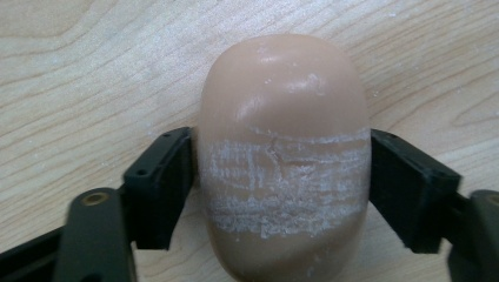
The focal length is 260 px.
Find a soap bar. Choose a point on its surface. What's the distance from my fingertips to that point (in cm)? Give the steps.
Where the fingertips would meet: pixel (272, 145), depth ≈ 11.2 cm
Soap bar: pixel (285, 132), depth ≈ 6.6 cm
Forward = object depth − fingertip depth = 6.6 − 11.2 = -4.6 cm
Right of the fingertips ≈ -0.1 cm
Down from the fingertips ≈ -0.4 cm
Straight-line distance = √(forward² + right² + down²) = √((-4.6)² + (-0.1)² + (-0.4)²) = 4.6 cm
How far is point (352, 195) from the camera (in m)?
0.072
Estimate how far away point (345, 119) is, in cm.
6.9
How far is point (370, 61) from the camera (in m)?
0.096
